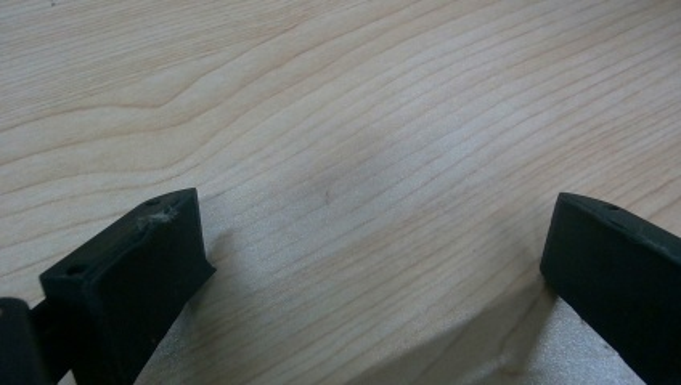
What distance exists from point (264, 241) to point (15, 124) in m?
0.10

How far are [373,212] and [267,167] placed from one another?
0.118ft

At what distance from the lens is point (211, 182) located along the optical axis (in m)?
0.11

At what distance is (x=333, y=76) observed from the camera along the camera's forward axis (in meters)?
0.12

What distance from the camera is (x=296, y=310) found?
0.09 m

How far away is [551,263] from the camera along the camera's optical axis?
8.9 centimetres

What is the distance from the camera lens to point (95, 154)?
11.1 centimetres

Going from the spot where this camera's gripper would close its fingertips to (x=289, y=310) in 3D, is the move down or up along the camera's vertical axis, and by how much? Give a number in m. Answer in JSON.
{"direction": "down", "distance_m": 0.024}

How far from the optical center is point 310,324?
0.09 meters

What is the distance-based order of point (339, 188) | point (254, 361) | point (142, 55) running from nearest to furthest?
point (254, 361) → point (339, 188) → point (142, 55)

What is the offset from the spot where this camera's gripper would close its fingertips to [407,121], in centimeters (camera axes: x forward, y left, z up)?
(0.4, -1.3, 3.2)

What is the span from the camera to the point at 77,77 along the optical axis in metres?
0.12

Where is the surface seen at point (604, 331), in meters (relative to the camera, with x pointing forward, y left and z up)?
(0.069, -0.053, -0.028)

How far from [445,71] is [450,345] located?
9.2cm

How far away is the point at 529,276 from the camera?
0.10 meters

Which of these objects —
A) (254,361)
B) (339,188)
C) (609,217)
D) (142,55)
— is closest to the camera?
(609,217)

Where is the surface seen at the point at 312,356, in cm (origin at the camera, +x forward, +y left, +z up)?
(8.7, 0.7, -4.1)

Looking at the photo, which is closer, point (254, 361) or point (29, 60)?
point (254, 361)

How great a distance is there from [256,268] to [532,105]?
0.11 m

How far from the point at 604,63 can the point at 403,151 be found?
8.7 cm

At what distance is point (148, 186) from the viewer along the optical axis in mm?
106

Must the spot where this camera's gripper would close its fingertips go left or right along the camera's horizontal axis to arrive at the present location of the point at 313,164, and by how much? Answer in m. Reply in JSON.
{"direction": "left", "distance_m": 0.018}

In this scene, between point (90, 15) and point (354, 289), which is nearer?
point (354, 289)

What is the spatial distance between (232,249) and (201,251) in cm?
1.6

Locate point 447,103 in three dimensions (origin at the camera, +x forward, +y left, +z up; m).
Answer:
(0.121, -0.037, 0.031)

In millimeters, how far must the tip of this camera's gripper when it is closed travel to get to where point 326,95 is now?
45

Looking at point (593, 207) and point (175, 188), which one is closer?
point (593, 207)
